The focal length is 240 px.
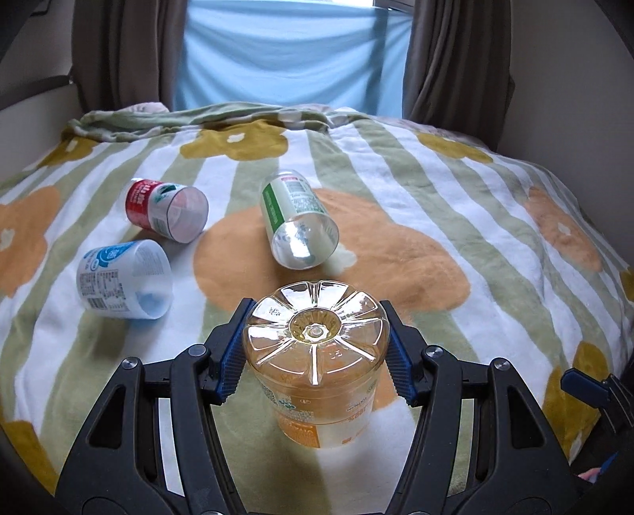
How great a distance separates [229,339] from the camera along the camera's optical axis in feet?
0.279

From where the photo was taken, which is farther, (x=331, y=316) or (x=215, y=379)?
(x=331, y=316)

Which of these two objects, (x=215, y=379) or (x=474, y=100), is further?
(x=474, y=100)

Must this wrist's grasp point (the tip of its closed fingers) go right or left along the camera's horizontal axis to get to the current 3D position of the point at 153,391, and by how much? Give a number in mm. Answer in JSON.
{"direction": "left", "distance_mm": 56}

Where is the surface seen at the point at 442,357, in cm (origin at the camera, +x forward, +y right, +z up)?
(7.0, 4.5, -3.9)

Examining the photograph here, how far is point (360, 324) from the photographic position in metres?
0.093

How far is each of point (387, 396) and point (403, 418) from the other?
0.069 feet

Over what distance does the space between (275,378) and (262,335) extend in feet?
0.063

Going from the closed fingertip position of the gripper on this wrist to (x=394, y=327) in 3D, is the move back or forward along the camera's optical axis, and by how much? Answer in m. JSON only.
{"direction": "back", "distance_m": 0.036}

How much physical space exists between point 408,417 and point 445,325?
91mm

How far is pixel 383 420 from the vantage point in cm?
13.0

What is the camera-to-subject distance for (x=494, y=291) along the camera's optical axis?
0.207m

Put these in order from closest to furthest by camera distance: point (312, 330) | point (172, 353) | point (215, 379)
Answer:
1. point (215, 379)
2. point (312, 330)
3. point (172, 353)

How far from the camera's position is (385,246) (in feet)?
0.895

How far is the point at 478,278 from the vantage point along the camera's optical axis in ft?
0.732

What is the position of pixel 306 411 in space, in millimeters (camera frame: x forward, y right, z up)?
(83, -3, -68)

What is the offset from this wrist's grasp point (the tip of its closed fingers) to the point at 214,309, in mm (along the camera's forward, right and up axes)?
(53, -81, -17)

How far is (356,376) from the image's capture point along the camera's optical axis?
3.02 inches

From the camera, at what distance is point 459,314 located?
0.628 feet

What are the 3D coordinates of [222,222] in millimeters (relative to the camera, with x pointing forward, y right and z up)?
(266, -105, 27)

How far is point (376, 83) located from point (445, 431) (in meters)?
1.197

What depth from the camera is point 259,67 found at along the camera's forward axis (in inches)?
31.05

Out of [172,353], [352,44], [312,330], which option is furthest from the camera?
[352,44]

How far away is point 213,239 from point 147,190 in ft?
0.300

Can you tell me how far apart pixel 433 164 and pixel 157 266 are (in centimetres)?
48.1

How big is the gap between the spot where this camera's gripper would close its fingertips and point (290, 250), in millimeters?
72

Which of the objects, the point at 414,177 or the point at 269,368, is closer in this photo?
the point at 269,368
